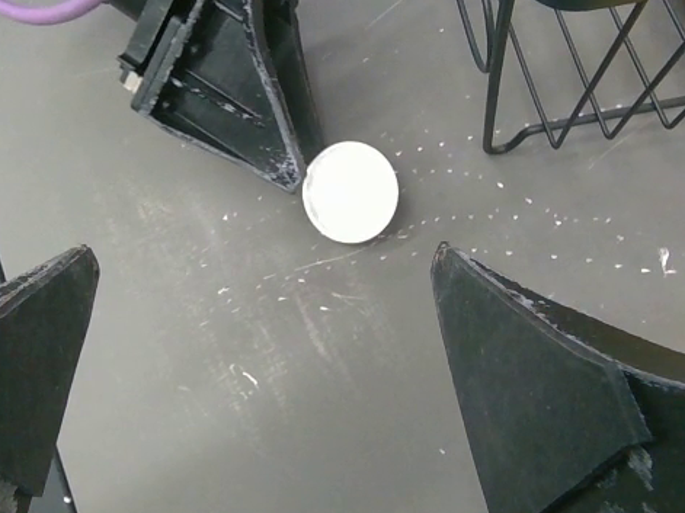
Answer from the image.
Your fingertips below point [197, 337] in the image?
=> No.
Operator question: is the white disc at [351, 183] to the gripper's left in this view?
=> No.
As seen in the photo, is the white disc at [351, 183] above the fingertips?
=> Yes.
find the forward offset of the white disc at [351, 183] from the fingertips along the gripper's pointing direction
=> 11.2 cm.
